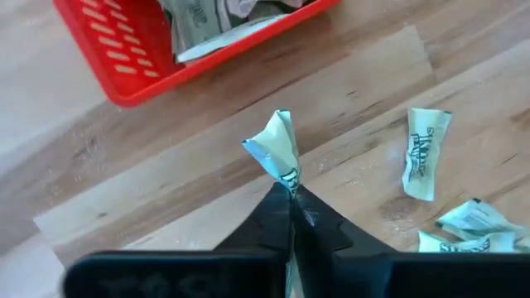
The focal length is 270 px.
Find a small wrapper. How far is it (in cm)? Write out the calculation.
Pixel: (429, 121)
Edge pixels: (413, 197), (431, 109)
Size in the image = √((431 − 413)² + (197 − 109)²) = 90 px
Real size ≈ 6.0 cm
Depth = focal length × real size / size in the image = 270 × 6.0 / 90 = 18.0 cm
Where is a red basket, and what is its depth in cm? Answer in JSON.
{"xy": [118, 27], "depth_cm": 14.0}
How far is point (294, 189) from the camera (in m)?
0.100
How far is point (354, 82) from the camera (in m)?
0.176
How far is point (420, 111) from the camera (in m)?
0.178
